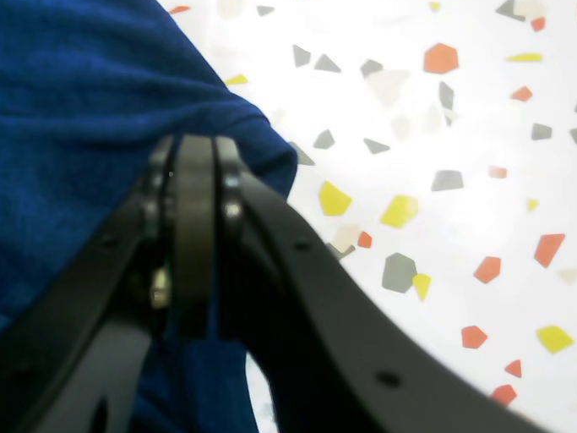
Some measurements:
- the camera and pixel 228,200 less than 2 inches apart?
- no
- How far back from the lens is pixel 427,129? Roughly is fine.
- 7 inches
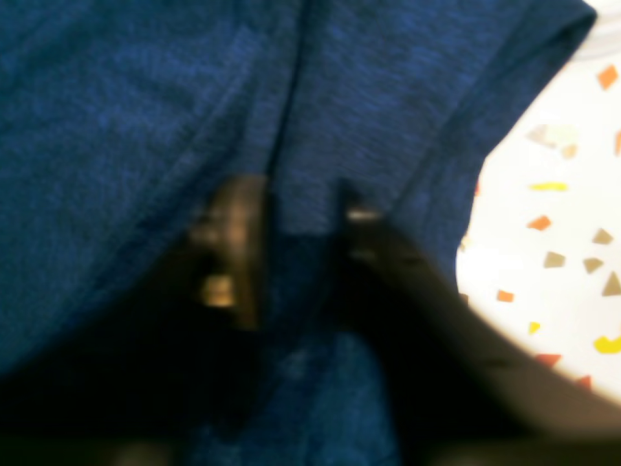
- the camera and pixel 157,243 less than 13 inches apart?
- yes
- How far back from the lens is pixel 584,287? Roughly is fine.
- 6 inches
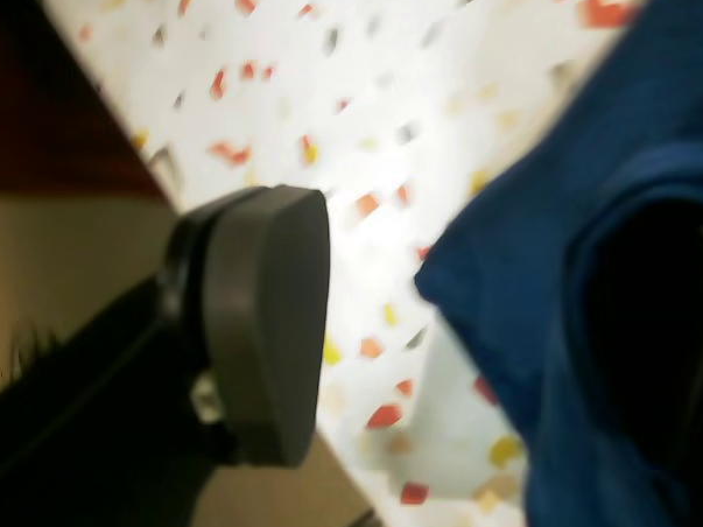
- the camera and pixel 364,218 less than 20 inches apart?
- yes
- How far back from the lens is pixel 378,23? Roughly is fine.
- 8 inches
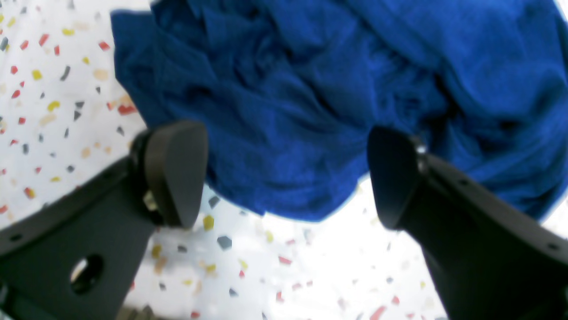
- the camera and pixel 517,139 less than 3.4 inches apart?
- no
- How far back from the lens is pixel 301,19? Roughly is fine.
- 7 inches
